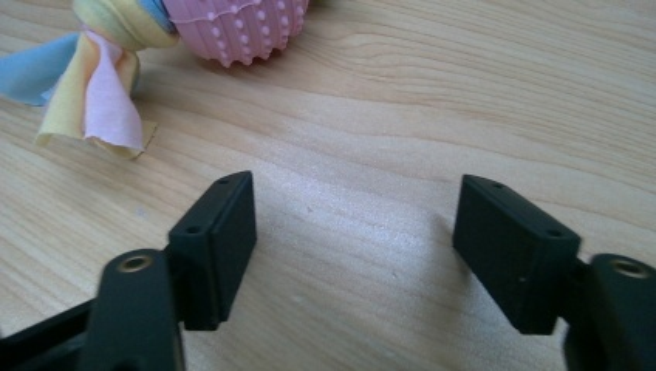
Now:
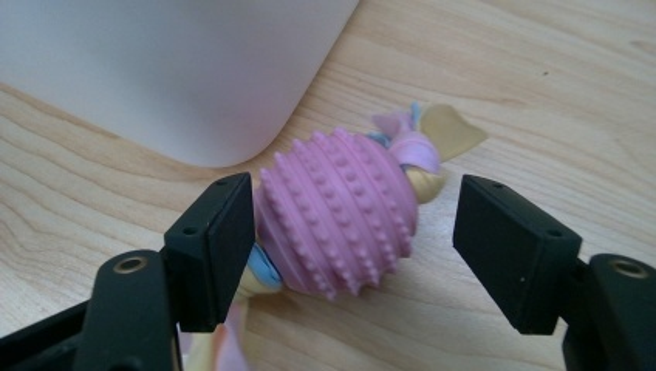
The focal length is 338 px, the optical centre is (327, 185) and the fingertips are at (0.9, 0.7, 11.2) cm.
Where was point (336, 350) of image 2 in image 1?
[231, 131]
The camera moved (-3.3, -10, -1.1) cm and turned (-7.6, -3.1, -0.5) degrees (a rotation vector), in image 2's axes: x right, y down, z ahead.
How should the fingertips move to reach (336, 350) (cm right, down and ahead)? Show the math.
In image 1: (231, 131)
Lens distortion: small
Corrected for the turn = (231, 131) rotated by (7.6, 3.1, 0.5) degrees = (249, 84)
Shift in y = 84 - 350 = -266 px
Pixels from centre = 84 - 185 = -101 px
Depth = (focal length * move down - pixels from centre * move ahead) / shift = (338 * (-10) - (-101) * (-1.1)) / (-266) = (-3380 - 111.1) / (-266) = -3491.1 / (-266) = 13.1 cm
Right of the camera = (x - centre x) * depth / focal length = (336 - 327) * 13.1 / 338 = 0.3 cm
Down from the camera = (y - centre y) * depth / focal length = (350 - 185) * 13.1 / 338 = 6.4 cm
From the fingertips = (right, down, depth) - fingertips = (0.3, 6.4, 13.1) - (0.9, 0.7, 11.2) = (-0.6, 5.7, 1.9) cm
Between the fingers? no
